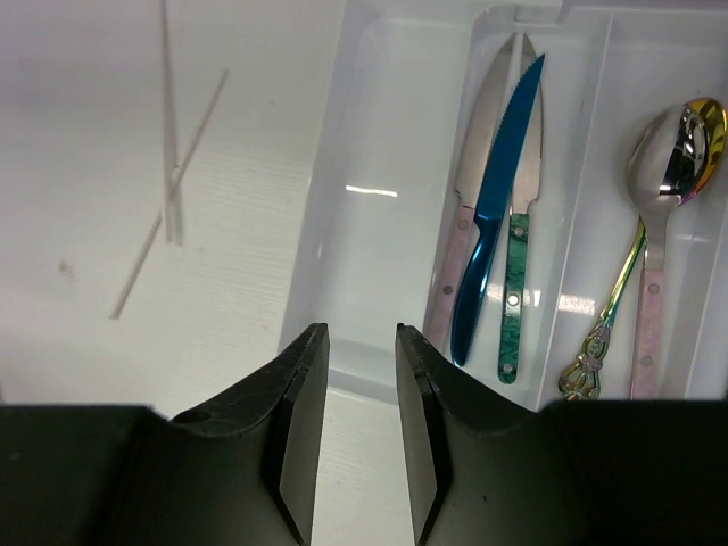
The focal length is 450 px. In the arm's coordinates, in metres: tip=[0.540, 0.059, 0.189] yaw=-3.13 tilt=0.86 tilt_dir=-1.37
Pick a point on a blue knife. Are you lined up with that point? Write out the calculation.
Blue knife: pixel (502, 167)
Where the gripper would land if it went straight down: (418, 295)
Offset right in the picture ≈ 0.058 m
Offset up in the picture ≈ 0.087 m
Picture right, in the arm's axes = (cos(yaw), sin(yaw)) = (cos(-3.13), sin(-3.13)) = (-1.000, -0.012)
Picture up, in the arm's axes = (-sin(yaw), cos(yaw)) = (0.012, -1.000)
Move = offset right × picture right + offset up × picture up = 0.058 × (-1.000, -0.012) + 0.087 × (0.012, -1.000) = (-0.057, -0.088) m
Target = tip + move = (0.540, 0.059) + (-0.057, -0.088) = (0.483, -0.029) m
Length of the move = √((-0.057)² + (-0.088)²) = 0.105 m
Lined up (within 0.02 m)? 0.105 ≥ 0.02, so no
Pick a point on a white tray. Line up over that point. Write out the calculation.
White tray: pixel (413, 61)
Where the gripper would land if it went straight down: (418, 295)
Offset right in the picture ≈ -0.001 m
Offset up in the picture ≈ 0.167 m
Picture right, in the arm's axes = (cos(yaw), sin(yaw)) = (cos(-3.13), sin(-3.13)) = (-1.000, -0.012)
Picture up, in the arm's axes = (-sin(yaw), cos(yaw)) = (0.012, -1.000)
Move = offset right × picture right + offset up × picture up = -0.001 × (-1.000, -0.012) + 0.167 × (0.012, -1.000) = (0.003, -0.167) m
Target = tip + move = (0.540, 0.059) + (0.003, -0.167) = (0.543, -0.108) m
Length of the move = √(0.003² + (-0.167)²) = 0.167 m
Lined up before the move (within 0.02 m)? 0.167 ≥ 0.02, so no
